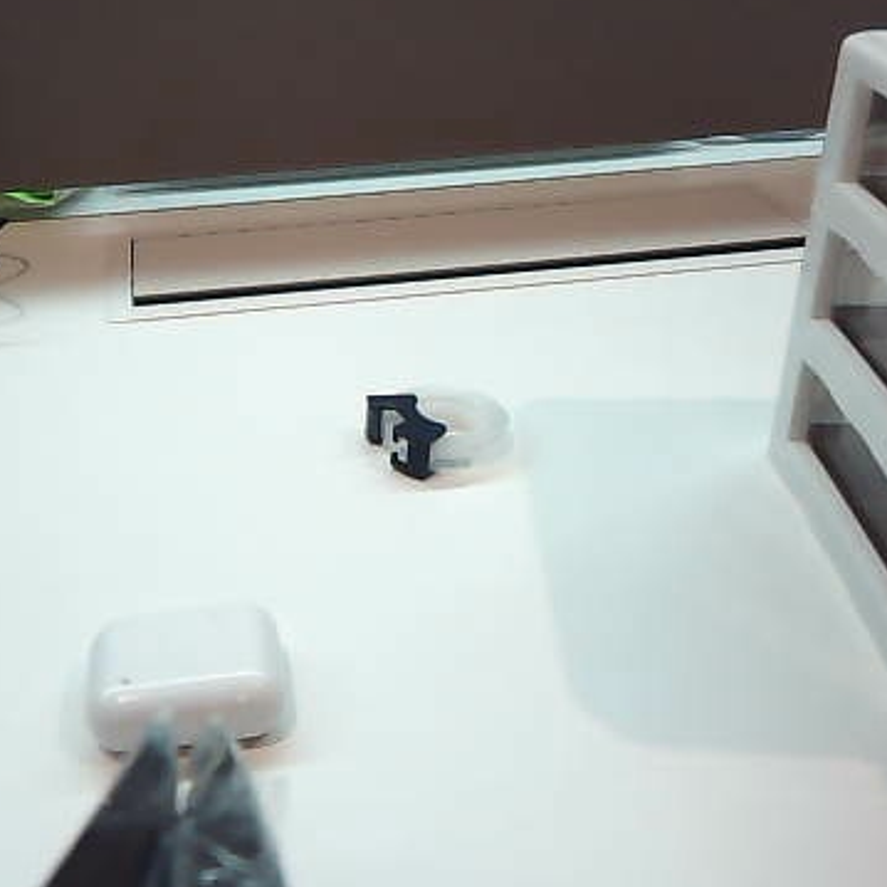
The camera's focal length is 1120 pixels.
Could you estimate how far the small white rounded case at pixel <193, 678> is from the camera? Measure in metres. approximately 0.308 metres
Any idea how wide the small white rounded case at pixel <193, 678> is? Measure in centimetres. approximately 3.8 centimetres
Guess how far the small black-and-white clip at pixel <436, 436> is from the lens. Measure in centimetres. approximately 42.6 centimetres
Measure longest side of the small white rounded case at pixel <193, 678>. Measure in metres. approximately 0.056 metres
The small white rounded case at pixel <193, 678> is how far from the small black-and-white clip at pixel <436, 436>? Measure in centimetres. approximately 15.3 centimetres
